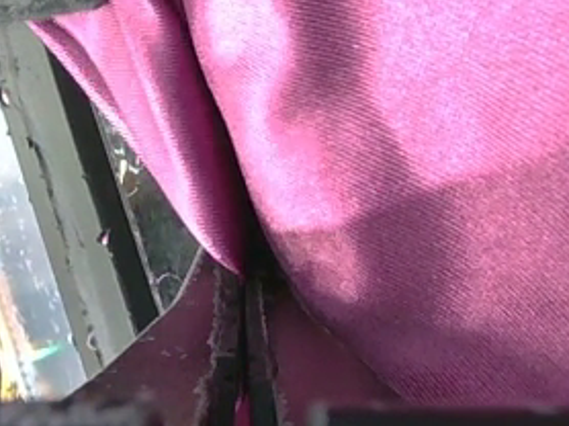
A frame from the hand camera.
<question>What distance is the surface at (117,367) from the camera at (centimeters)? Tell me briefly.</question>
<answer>That's 8.9 centimetres.</answer>
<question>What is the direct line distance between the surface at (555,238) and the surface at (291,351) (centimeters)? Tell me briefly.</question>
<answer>It comes to 3.2 centimetres.</answer>
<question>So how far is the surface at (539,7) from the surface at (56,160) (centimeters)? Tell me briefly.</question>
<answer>It comes to 27.4 centimetres.</answer>
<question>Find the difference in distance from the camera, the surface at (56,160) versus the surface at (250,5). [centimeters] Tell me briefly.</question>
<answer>Just about 22.1 centimetres.</answer>
